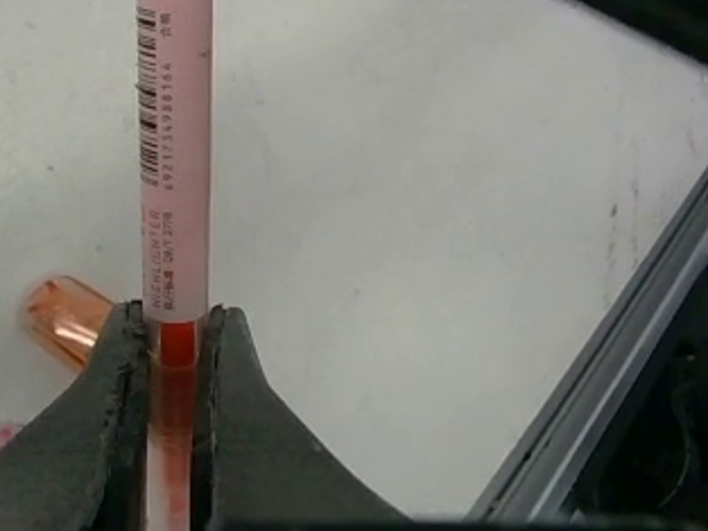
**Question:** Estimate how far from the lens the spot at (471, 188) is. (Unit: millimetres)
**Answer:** 402 mm

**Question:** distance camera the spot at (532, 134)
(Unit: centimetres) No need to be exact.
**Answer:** 44 cm

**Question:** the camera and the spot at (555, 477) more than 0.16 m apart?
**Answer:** yes

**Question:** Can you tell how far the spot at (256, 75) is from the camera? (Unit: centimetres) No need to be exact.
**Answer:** 33 cm

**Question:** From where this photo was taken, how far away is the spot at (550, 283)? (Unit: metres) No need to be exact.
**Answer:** 0.42 m

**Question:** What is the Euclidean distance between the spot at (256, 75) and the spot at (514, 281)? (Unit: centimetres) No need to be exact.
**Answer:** 15 cm

